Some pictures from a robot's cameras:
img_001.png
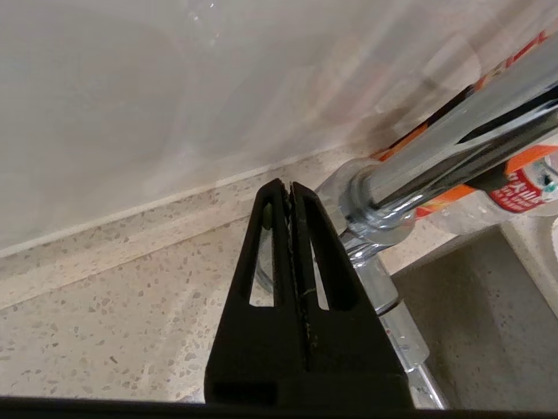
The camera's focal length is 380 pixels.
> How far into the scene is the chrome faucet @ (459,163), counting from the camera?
Roughly 5.3 in
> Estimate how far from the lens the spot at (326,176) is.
Roughly 10.5 in
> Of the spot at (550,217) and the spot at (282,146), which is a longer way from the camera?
The spot at (550,217)
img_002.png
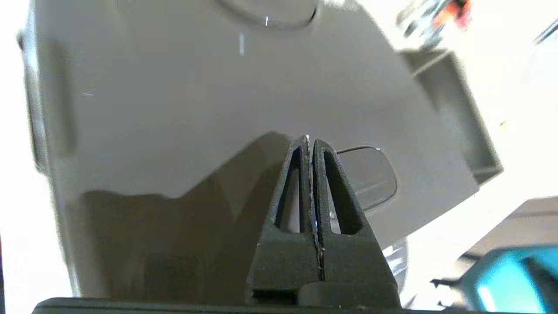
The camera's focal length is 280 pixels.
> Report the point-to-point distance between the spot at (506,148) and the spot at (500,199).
Roughly 7.3 in
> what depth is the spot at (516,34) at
Roughly 33.3 in
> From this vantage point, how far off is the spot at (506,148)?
Roughly 32.0 in
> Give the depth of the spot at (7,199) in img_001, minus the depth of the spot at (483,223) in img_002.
-20.6 in
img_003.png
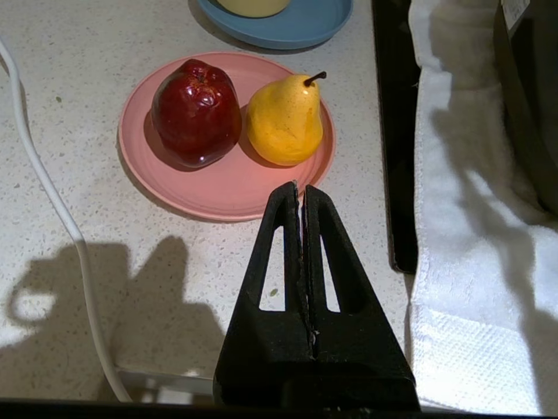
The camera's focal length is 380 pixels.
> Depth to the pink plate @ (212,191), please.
Roughly 13.7 in
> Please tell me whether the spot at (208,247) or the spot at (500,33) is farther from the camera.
The spot at (500,33)
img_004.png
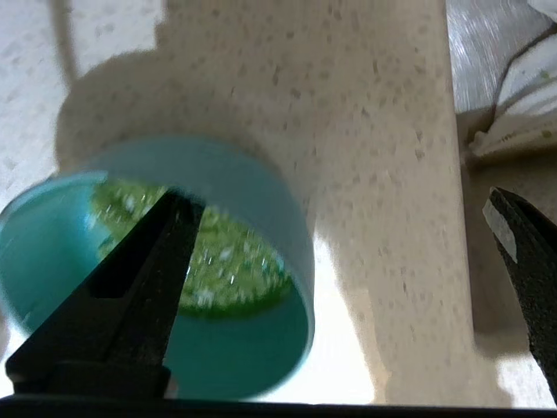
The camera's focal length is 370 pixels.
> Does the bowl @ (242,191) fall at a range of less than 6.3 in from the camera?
Yes
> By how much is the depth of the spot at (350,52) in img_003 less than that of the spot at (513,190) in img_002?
10.5 in
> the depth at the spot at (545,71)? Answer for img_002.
Roughly 32.0 in
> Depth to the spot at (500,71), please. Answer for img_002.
Roughly 35.3 in
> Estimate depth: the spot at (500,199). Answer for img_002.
Roughly 28.4 in
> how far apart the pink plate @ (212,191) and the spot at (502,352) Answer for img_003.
Roughly 11.1 in
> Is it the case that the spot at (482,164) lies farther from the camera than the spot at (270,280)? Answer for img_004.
Yes
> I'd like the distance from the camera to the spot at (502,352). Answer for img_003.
Roughly 12.6 in
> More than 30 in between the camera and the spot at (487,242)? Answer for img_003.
No
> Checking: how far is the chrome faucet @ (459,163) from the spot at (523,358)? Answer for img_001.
Roughly 15.9 in
